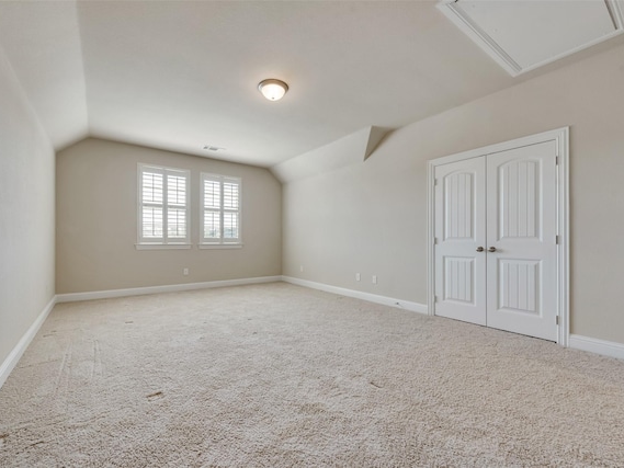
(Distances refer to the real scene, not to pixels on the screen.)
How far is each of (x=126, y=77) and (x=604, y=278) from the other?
15.9 feet

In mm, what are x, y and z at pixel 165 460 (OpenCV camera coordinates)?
(-674, 1039, 1322)

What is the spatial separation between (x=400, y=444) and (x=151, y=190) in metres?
5.39

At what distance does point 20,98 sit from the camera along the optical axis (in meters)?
2.49

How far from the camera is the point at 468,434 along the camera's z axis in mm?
1571

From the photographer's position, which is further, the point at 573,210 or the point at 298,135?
the point at 298,135

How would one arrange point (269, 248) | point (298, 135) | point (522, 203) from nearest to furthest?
point (522, 203)
point (298, 135)
point (269, 248)

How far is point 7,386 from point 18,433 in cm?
72

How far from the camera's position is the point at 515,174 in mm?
3268

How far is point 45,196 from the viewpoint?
3584mm

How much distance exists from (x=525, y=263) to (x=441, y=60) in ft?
7.29

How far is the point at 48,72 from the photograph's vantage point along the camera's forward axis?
250 centimetres

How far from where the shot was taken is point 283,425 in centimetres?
160

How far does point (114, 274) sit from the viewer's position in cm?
488

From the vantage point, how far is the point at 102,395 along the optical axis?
186cm

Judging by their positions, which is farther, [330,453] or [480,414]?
[480,414]

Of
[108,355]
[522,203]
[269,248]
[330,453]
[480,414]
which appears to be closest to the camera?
[330,453]

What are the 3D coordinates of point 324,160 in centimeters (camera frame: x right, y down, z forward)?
(21, -135, 544)

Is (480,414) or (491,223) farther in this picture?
(491,223)

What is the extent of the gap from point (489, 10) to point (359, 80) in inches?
46.8

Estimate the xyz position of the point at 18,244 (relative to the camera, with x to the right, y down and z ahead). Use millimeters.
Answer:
(-2508, 94, 2413)

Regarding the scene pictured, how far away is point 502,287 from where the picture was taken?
3.37m

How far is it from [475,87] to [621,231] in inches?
74.1
